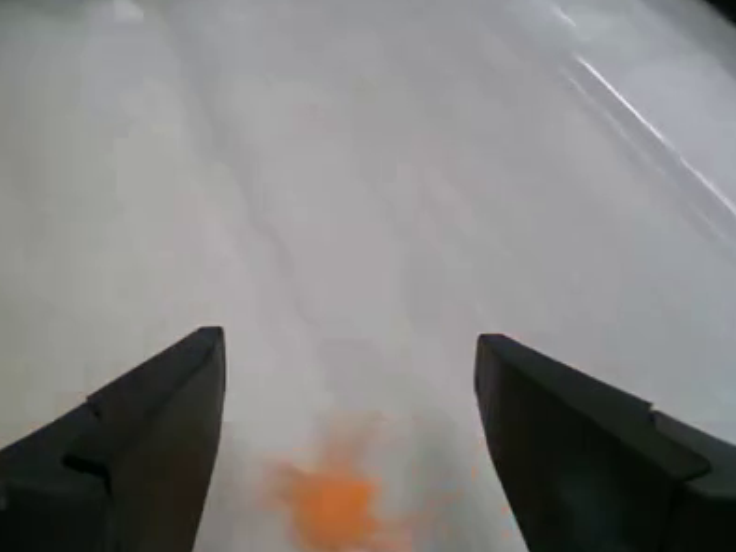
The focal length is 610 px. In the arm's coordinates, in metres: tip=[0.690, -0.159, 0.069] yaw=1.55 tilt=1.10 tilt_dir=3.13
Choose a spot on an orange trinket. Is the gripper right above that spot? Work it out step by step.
Orange trinket: at (336, 504)
Where the gripper would land: (354, 419)
Error right in the picture ~ -0.005 m
Error up in the picture ~ -0.017 m
Picture right, in the arm's axes = (cos(yaw), sin(yaw)) = (cos(1.55), sin(1.55)) = (0.021, 1.000)
Picture up, in the arm's axes = (-sin(yaw), cos(yaw)) = (-1.000, 0.021)
Move = error right * picture right + error up * picture up = -0.005 * (0.021, 1.000) + (-0.017) * (-1.000, 0.021) = (0.017, -0.005) m
Goal = tip + move = (0.690, -0.159) + (0.017, -0.005) = (0.707, -0.164) m
Length of the move = sqrt(0.017**2 + (-0.005)**2) = 0.018 m
Lined up (within 0.02 m)? 0.018 < 0.02, so yes
